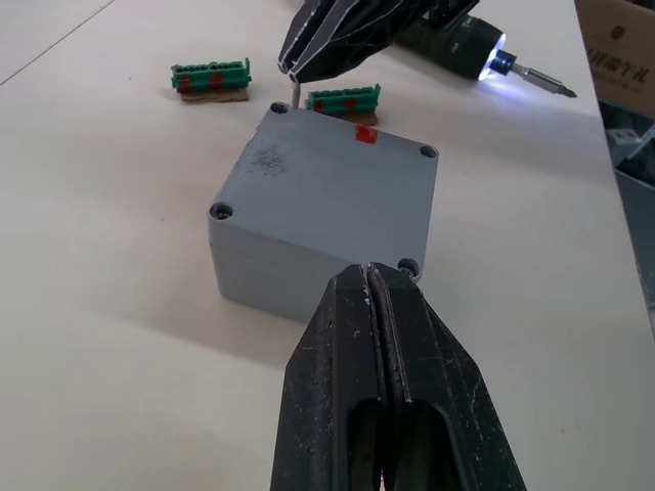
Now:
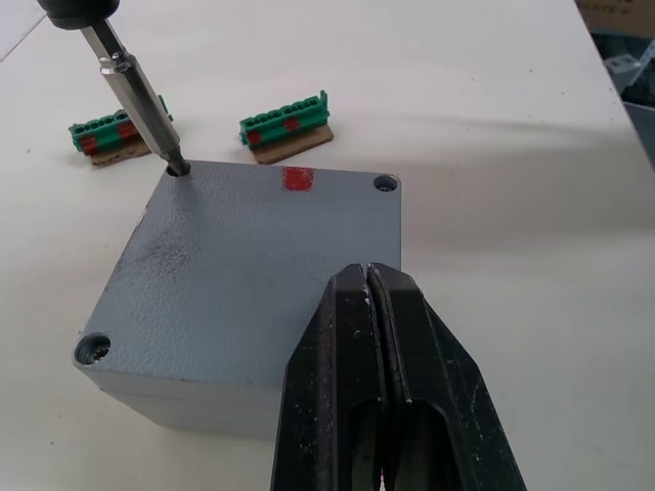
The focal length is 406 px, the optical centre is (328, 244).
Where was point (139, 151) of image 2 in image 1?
[221, 99]
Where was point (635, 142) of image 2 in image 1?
[611, 181]
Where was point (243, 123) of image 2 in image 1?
[311, 94]
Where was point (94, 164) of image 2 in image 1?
[184, 100]
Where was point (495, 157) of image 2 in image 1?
[502, 166]
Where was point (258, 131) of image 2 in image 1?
[322, 103]
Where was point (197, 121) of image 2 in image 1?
[269, 86]
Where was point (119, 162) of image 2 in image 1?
[203, 103]
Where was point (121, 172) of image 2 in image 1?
[204, 111]
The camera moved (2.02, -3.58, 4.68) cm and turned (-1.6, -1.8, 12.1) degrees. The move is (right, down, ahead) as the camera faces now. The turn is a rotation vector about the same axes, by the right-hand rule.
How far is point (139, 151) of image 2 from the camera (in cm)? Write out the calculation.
Same point in image 1: (221, 99)
Lens distortion: small
Without the rotation = (221, 99) rotated by (1.6, 1.8, -12.1) degrees = (204, 112)
Parallax in x = 204 - 139 = 65 px
Pixels from centre = 204 - 328 = -124 px
Depth = (focal length * move right - pixels from centre * move ahead) / parallax = (406 * 2.02 - (-124) * 4.68) / 65 = (820.12 - (-580.32)) / 65 = 1400.44 / 65 = 21.5 cm
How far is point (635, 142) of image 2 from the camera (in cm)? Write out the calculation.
Same point in image 1: (611, 181)
Lens distortion: small
Without the rotation = (611, 181) rotated by (1.6, 1.8, -12.1) degrees = (611, 107)
Parallax in y = 107 - 142 = -35 px
Pixels from centre = 107 - 244 = -137 px
Depth = (focal length * move down - pixels from centre * move ahead) / parallax = (406 * (-3.58) - (-137) * 4.68) / (-35) = (-1453.48 - (-641.16)) / (-35) = -812.32 / (-35) = 23.2 cm
